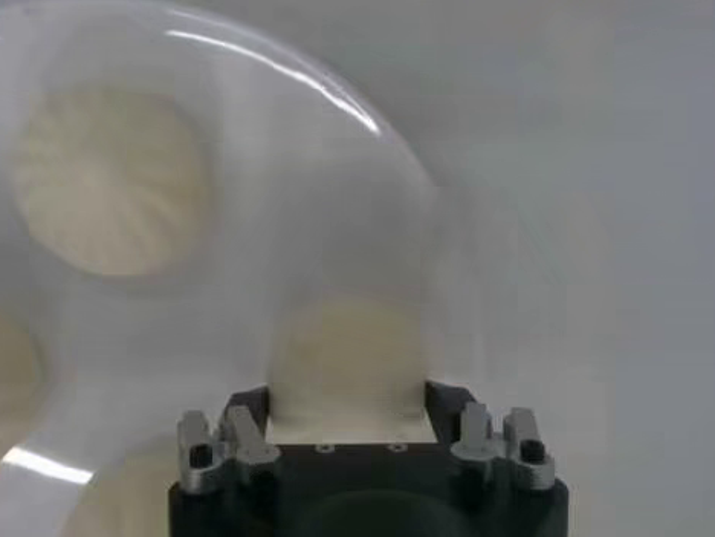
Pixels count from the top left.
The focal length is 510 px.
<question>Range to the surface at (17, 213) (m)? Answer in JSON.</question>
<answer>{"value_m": 0.231}</answer>
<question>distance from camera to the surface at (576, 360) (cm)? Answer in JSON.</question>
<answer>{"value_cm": 29.1}</answer>
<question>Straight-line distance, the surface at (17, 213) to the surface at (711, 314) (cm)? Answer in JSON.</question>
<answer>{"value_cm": 38.9}</answer>
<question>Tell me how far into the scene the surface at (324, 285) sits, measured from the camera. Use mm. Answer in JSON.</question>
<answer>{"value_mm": 258}</answer>
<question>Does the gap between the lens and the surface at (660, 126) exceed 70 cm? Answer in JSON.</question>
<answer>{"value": false}</answer>
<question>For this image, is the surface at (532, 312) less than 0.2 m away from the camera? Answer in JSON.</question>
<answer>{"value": false}</answer>
